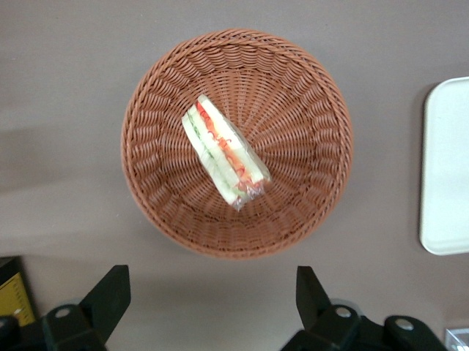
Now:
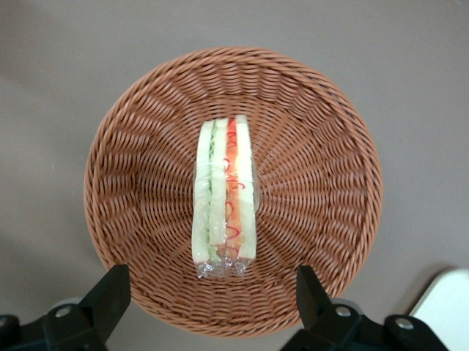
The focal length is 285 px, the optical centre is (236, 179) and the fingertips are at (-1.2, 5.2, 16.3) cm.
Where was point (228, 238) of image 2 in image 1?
[240, 177]
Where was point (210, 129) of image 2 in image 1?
[188, 119]
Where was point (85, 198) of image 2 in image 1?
[137, 203]
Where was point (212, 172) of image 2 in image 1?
[206, 145]
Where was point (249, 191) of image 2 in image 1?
[235, 141]
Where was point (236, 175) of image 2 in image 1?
[221, 136]
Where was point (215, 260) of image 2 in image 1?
[241, 195]
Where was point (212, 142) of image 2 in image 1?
[194, 127]
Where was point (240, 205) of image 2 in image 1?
[235, 152]
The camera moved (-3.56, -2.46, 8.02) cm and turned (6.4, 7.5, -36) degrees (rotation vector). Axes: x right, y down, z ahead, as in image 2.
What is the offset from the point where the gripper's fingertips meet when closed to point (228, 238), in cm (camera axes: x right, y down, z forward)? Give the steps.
Match in image 1: (240, 177)
Lens distortion: small
Corrected for the turn = (240, 177) rotated by (-6.4, -7.5, 36) degrees = (195, 198)
Shift in y = 198 - 238 = -40 px
Pixels from centre = 198 - 179 = 19 px
Depth = (focal length * move down - pixels from centre * move ahead) / shift = (285 * (-2.46) - 19 * 8.02) / (-40) = (-701.1 - 152.38) / (-40) = -853.48 / (-40) = 21.3 cm
Right of the camera = (x - centre x) * depth / focal length = (228 - 236) * 21.3 / 285 = -0.6 cm
Down from the camera = (y - centre y) * depth / focal length = (238 - 179) * 21.3 / 285 = 4.4 cm
Offset = (right, down, depth) - fingertips = (-0.6, 4.4, 21.3) - (-1.2, 5.2, 16.3) = (0.6, -0.8, 5.0) cm
Between the fingers? no
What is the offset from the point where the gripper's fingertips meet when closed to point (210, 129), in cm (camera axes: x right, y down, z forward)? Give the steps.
Match in image 1: (188, 119)
Lens distortion: small
Corrected for the turn = (188, 119) rotated by (-6.4, -7.5, 36) degrees = (188, 121)
Shift in x = 188 - 210 = -22 px
Pixels from centre = 188 - 236 = -48 px
Depth = (focal length * move right - pixels from centre * move ahead) / shift = (285 * (-3.56) - (-48) * 8.02) / (-22) = (-1014.6 - (-384.96)) / (-22) = -629.64 / (-22) = 28.6 cm
Right of the camera = (x - centre x) * depth / focal length = (210 - 236) * 28.6 / 285 = -2.6 cm
Down from the camera = (y - centre y) * depth / focal length = (129 - 179) * 28.6 / 285 = -5.0 cm
Offset = (right, down, depth) - fingertips = (-2.6, -5.0, 28.6) - (-1.2, 5.2, 16.3) = (-1.4, -10.2, 12.3) cm
Between the fingers? no
